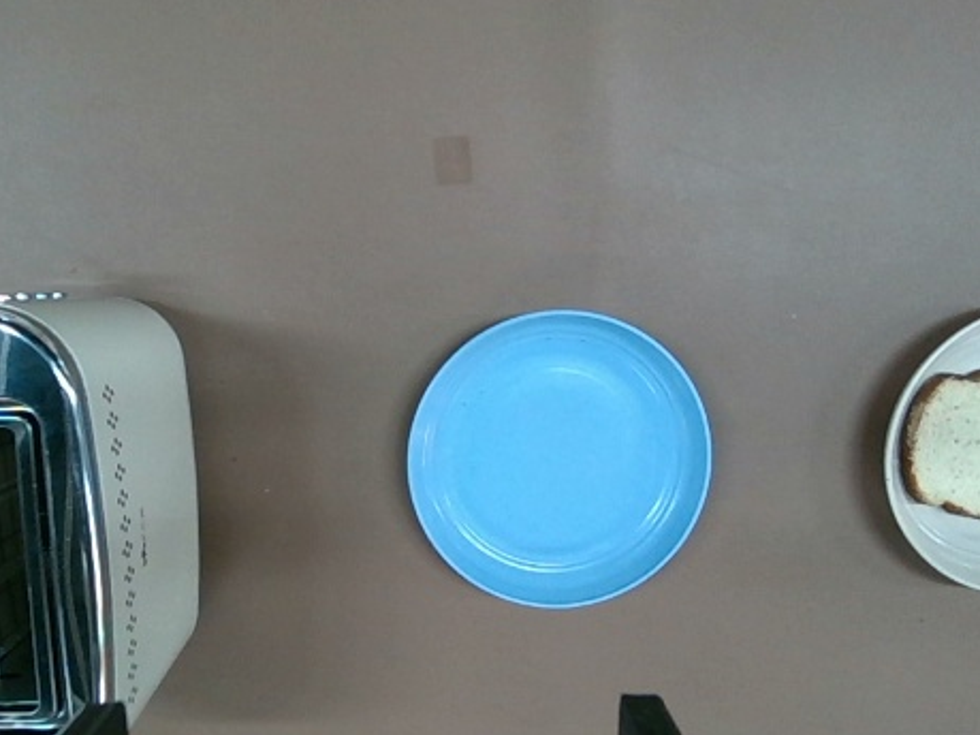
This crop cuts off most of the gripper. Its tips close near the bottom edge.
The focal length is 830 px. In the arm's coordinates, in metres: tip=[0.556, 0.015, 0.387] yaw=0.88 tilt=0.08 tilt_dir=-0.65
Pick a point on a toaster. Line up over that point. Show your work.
Toaster: pixel (137, 462)
Where the gripper would land: (414, 401)
Offset right in the picture: about -0.143 m
Offset up in the picture: about -0.009 m
Picture right, in the arm's axes = (cos(yaw), sin(yaw)) = (cos(0.88), sin(0.88)) = (0.637, 0.771)
Picture up, in the arm's axes = (-sin(yaw), cos(yaw)) = (-0.771, 0.637)
Move = offset right * picture right + offset up * picture up = -0.143 * (0.637, 0.771) + (-0.009) * (-0.771, 0.637) = (-0.084, -0.116) m
New position = tip + move = (0.556, 0.015) + (-0.084, -0.116) = (0.472, -0.101) m
Length of the move = sqrt((-0.084)^2 + (-0.116)^2) = 0.143 m
Lined up to begin with (within 0.02 m)? 0.143 >= 0.02, so no
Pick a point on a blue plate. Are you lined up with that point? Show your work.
Blue plate: pixel (558, 456)
Where the gripper would land: (414, 401)
Offset right in the picture: about 0.095 m
Offset up in the picture: about -0.038 m
Picture right, in the arm's axes = (cos(yaw), sin(yaw)) = (cos(0.88), sin(0.88)) = (0.637, 0.771)
Picture up, in the arm's axes = (-sin(yaw), cos(yaw)) = (-0.771, 0.637)
Move = offset right * picture right + offset up * picture up = 0.095 * (0.637, 0.771) + (-0.038) * (-0.771, 0.637) = (0.090, 0.049) m
New position = tip + move = (0.556, 0.015) + (0.090, 0.049) = (0.646, 0.064) m
Length of the move = sqrt(0.090^2 + 0.049^2) = 0.102 m
Lined up (within 0.02 m)? 0.102 >= 0.02, so no
